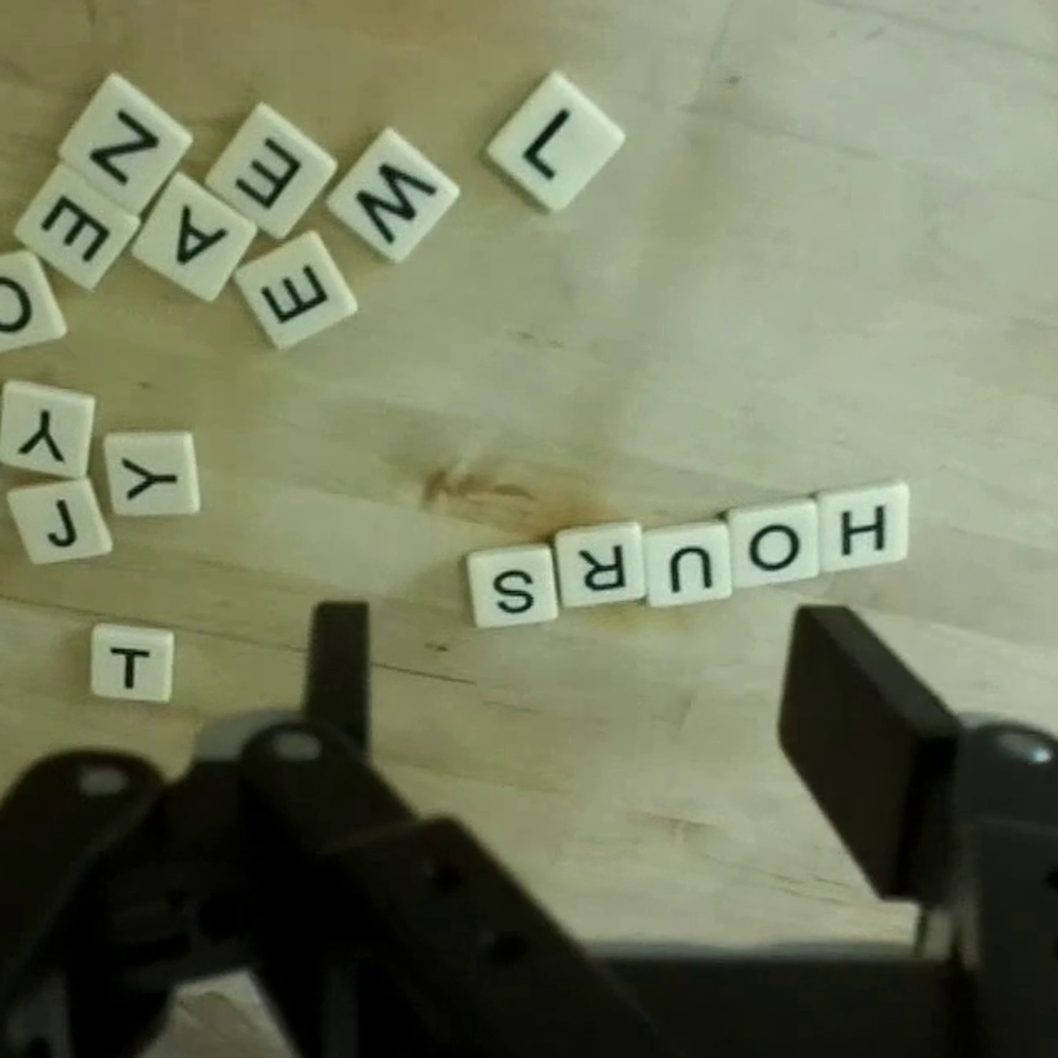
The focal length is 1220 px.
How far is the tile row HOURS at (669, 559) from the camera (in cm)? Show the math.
Real size: about 9.4 cm
Endpoints: (469, 589), (909, 525)
Size in pixels = sqrt((909 - 469)^2 + (589 - 525)^2) = 445 px
Distance from the camera = focal length * real size / size in pixels = 1220 * 9.4 / 445 = 25.8 cm
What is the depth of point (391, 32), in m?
0.22
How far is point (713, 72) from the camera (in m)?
0.22
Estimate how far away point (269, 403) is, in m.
0.26
